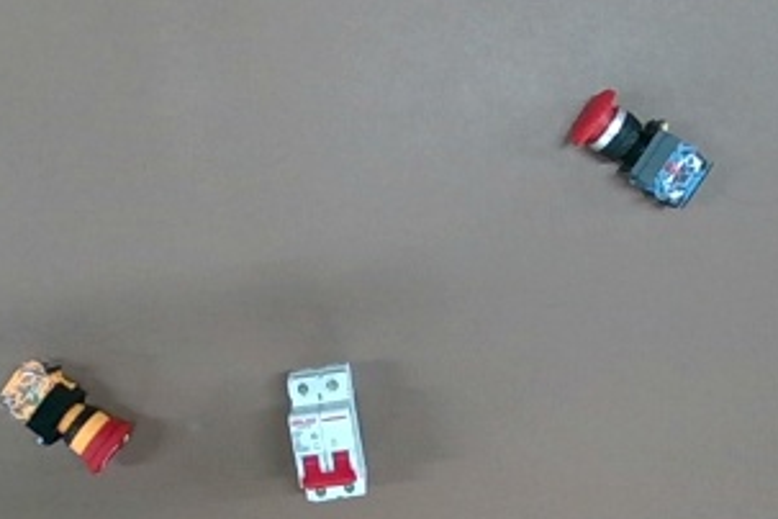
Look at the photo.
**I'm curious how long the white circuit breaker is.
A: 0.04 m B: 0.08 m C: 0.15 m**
B

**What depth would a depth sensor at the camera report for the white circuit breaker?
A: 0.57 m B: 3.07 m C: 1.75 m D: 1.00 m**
A

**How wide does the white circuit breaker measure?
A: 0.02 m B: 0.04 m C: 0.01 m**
B

